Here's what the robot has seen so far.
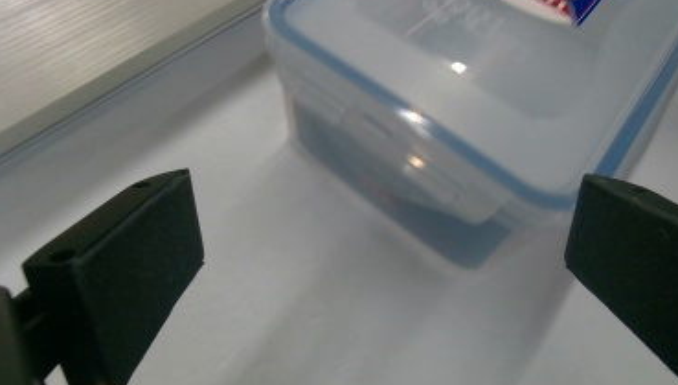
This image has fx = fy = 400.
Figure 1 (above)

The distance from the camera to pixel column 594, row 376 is fourteen centimetres.
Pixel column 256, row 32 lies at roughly twenty-three centimetres from the camera.
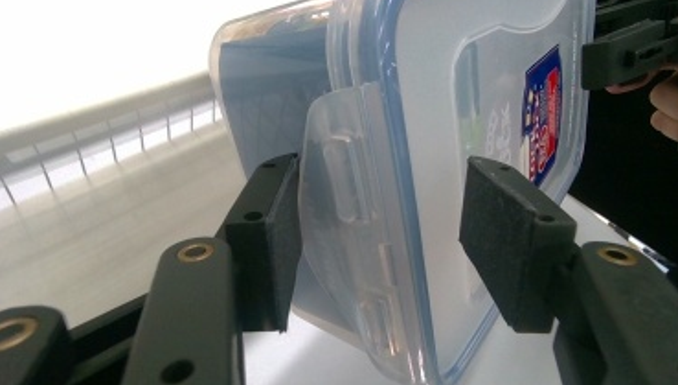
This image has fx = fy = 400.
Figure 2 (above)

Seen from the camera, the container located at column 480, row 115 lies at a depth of fifteen centimetres.
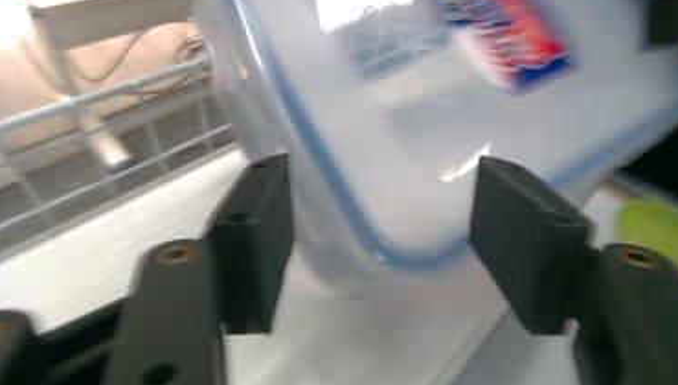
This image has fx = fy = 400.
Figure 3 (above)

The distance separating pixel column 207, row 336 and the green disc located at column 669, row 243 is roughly forty-eight centimetres.
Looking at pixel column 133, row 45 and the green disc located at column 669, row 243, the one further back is pixel column 133, row 45.
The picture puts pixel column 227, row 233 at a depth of eight centimetres.
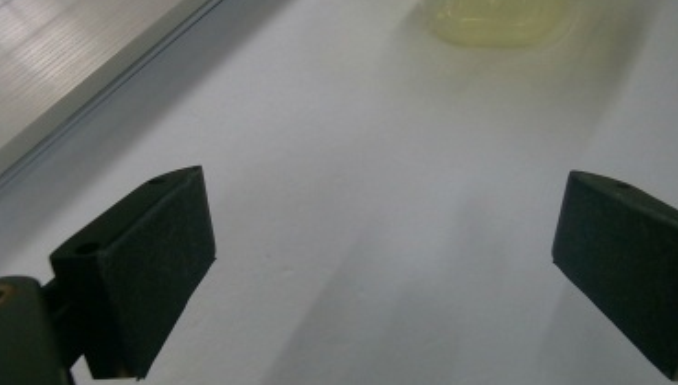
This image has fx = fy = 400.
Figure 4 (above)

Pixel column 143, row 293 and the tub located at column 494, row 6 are twenty-one centimetres apart.
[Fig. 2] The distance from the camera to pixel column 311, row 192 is twelve centimetres.
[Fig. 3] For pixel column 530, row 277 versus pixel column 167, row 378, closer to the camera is pixel column 167, row 378.
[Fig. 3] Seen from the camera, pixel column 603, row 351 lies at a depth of seven centimetres.
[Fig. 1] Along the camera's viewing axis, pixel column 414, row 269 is sixteen centimetres out.
